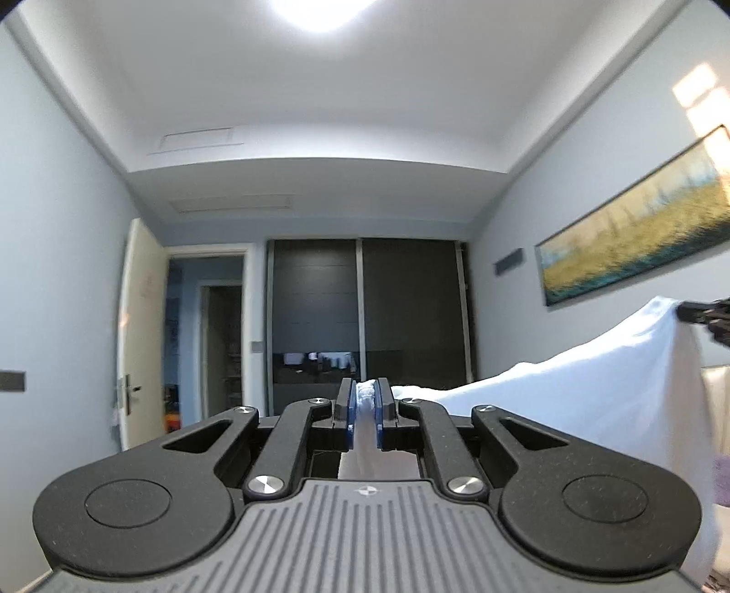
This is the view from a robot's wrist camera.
### Depth check: is the surface at (x=214, y=293) in front of the surface at (x=377, y=315) from the camera's point of view?
[1] Yes
[2] No
2

### between the surface at (x=611, y=122) and the surface at (x=190, y=184) which is further from camera
[1] the surface at (x=611, y=122)
[2] the surface at (x=190, y=184)
2

### Is distance camera to the surface at (x=479, y=328) smaller than 4.2 m?
[1] No
[2] Yes
2

